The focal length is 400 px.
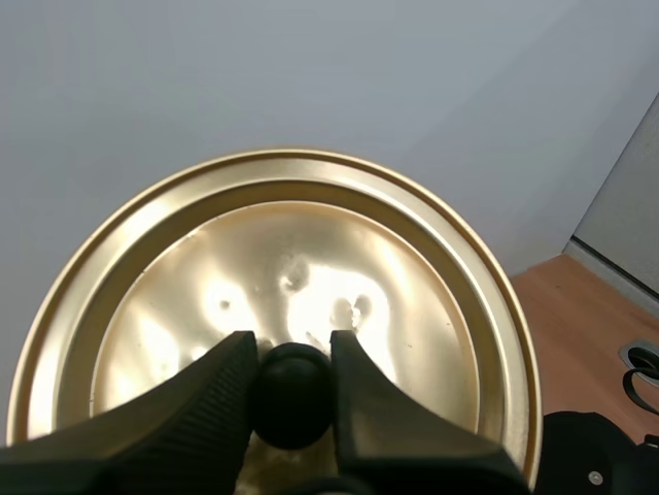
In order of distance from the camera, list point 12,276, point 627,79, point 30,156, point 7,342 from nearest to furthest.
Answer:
point 30,156 → point 12,276 → point 7,342 → point 627,79

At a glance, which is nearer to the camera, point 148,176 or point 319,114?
point 148,176

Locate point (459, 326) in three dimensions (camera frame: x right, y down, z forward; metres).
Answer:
(0.046, 0.030, 0.148)

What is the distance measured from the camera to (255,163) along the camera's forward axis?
0.497 feet

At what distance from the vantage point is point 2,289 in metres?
0.28

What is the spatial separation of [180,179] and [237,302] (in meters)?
0.05

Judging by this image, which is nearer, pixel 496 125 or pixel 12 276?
pixel 12 276

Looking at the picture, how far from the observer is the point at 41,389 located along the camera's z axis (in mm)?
123

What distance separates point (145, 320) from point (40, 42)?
0.17 metres

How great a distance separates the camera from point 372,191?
14.9cm

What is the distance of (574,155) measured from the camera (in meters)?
0.57

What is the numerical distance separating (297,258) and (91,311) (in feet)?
0.23

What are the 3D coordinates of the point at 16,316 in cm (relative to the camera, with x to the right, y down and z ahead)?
(-23.8, 5.2, 29.5)

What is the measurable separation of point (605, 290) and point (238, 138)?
2.348ft

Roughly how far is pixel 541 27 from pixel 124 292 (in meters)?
0.43

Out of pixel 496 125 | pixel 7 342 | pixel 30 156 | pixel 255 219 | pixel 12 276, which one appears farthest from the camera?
pixel 496 125

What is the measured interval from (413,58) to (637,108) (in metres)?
0.46

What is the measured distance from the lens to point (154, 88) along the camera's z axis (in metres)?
0.24

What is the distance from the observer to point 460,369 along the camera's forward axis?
0.476 feet

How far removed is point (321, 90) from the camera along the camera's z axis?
0.30 m

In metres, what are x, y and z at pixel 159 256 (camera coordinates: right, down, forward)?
(-0.065, 0.004, 0.147)

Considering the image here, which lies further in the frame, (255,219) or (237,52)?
(237,52)

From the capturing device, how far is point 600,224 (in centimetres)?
70.6
